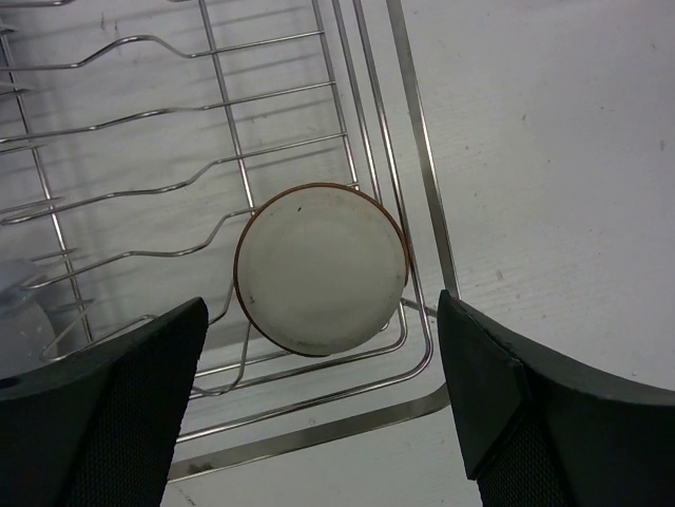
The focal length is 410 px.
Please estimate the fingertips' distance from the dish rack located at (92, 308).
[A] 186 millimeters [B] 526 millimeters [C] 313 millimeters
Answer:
A
